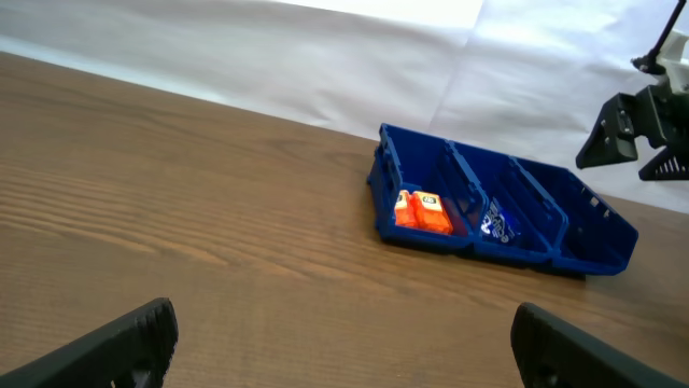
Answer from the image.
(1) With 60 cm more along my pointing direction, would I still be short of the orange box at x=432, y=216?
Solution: no
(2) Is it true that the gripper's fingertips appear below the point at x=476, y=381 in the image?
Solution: no
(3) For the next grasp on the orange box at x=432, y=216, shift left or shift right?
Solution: right
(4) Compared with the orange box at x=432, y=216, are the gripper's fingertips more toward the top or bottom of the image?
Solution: bottom
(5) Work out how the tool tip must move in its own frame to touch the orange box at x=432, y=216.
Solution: right: 9.2 cm, down: 12.9 cm, forward: 28.7 cm
